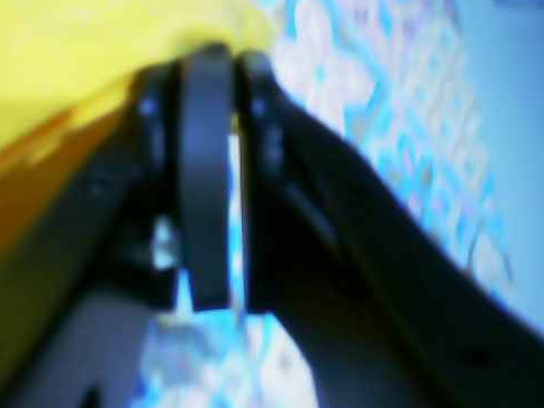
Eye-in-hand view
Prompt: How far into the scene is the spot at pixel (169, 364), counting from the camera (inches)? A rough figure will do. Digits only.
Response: 9

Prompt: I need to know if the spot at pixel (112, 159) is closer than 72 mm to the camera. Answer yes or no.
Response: no

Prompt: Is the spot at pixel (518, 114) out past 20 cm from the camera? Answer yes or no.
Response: yes

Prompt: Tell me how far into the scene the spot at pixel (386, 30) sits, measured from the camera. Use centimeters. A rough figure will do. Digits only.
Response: 36

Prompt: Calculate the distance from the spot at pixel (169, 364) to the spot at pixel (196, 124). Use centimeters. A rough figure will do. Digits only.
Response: 16

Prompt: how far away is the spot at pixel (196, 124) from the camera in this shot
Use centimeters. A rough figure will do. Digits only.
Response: 9

